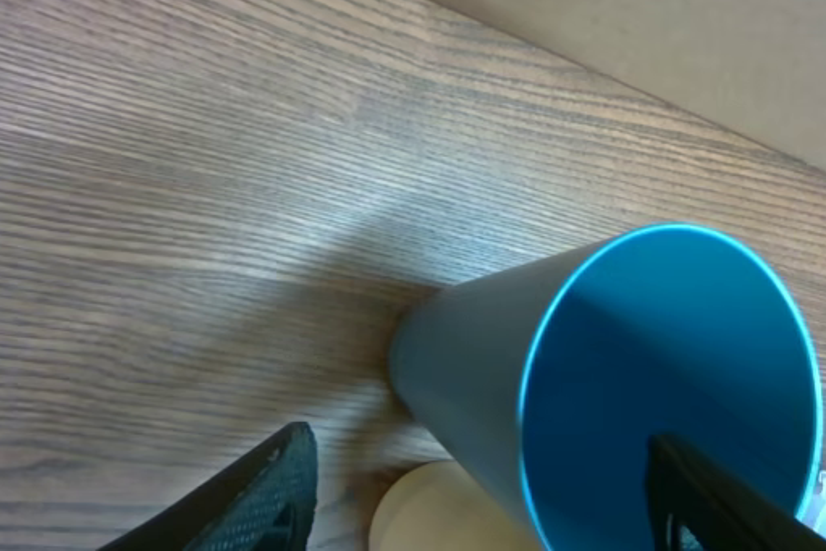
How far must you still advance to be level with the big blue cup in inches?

Approx. 3.6 inches.

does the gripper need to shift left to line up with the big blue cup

Nope

